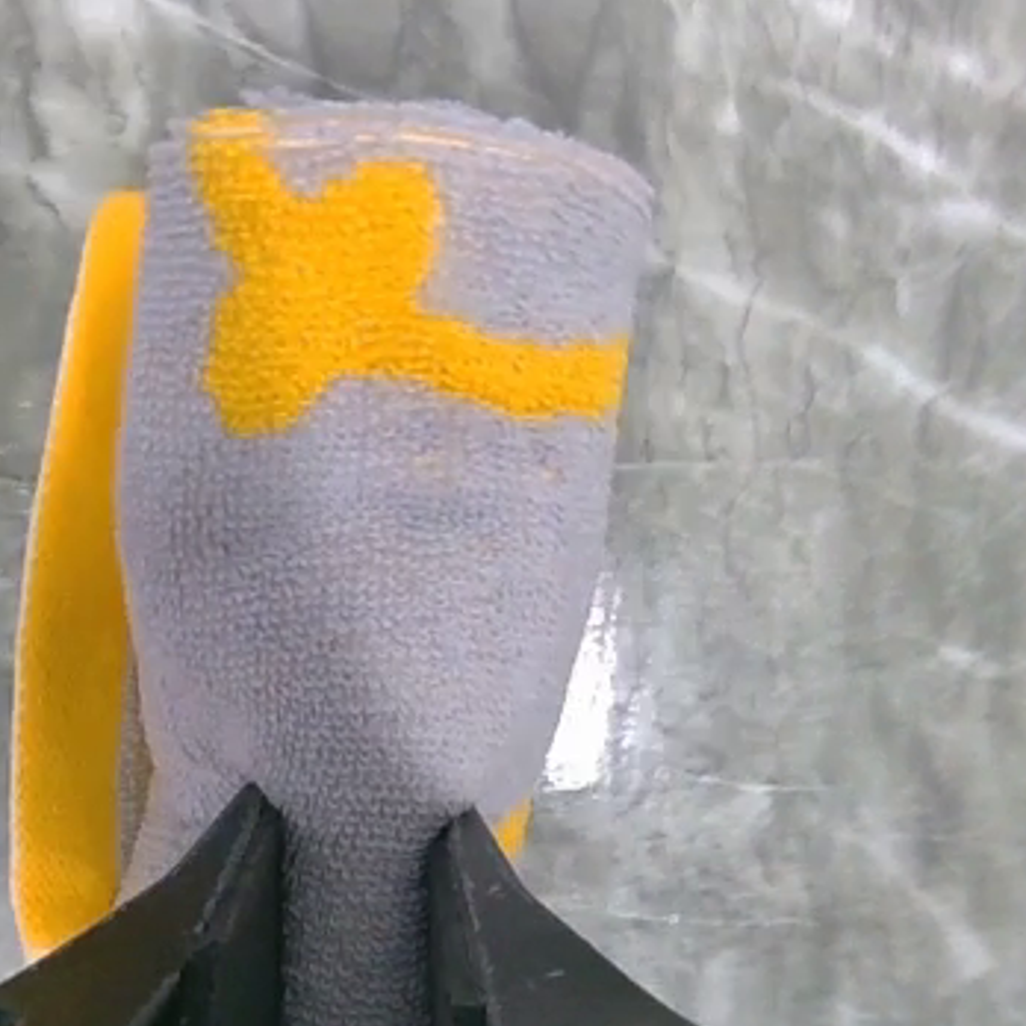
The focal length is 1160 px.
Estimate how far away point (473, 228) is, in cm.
11.5
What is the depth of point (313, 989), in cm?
13.0
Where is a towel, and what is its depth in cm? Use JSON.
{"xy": [319, 526], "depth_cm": 12.1}
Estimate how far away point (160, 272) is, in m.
0.12
